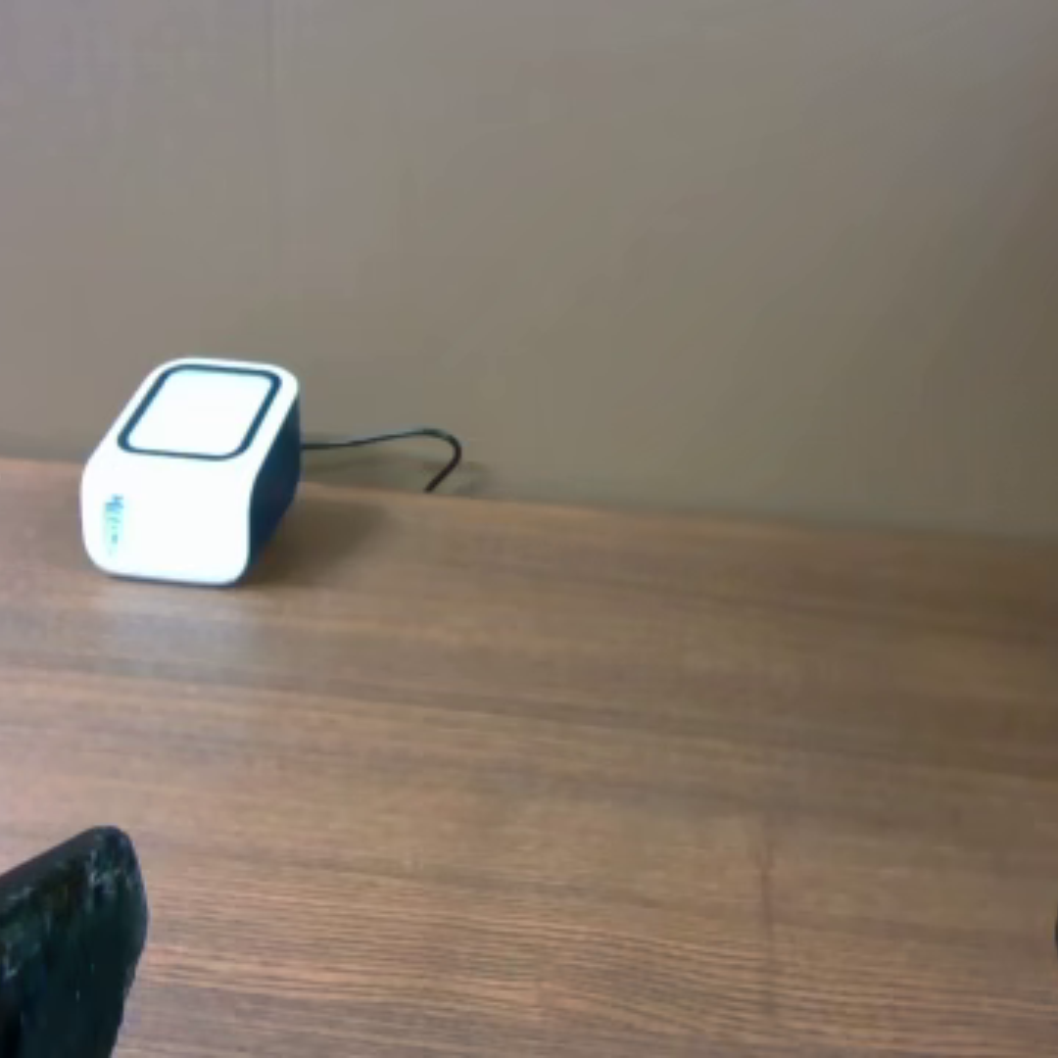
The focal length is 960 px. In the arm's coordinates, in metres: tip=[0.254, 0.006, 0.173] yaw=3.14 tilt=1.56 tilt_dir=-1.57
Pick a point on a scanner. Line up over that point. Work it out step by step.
Scanner: pixel (195, 474)
Spot straight below the gripper: below the picture
Offset right in the picture ≈ -0.202 m
Offset up in the picture ≈ 0.380 m
Picture right, in the arm's axes = (cos(yaw), sin(yaw)) = (cos(3.14), sin(3.14)) = (-1.000, 0.002)
Picture up, in the arm's axes = (-sin(yaw), cos(yaw)) = (-0.002, -1.000)
Move = offset right × picture right + offset up × picture up = -0.202 × (-1.000, 0.002) + 0.380 × (-0.002, -1.000) = (0.201, -0.380) m
New position = tip + move = (0.254, 0.006) + (0.201, -0.380) = (0.455, -0.374) m
Distance to move = √(0.201² + (-0.380)²) = 0.430 m
Lined up already (within 0.02 m)? 0.430 ≥ 0.02, so no
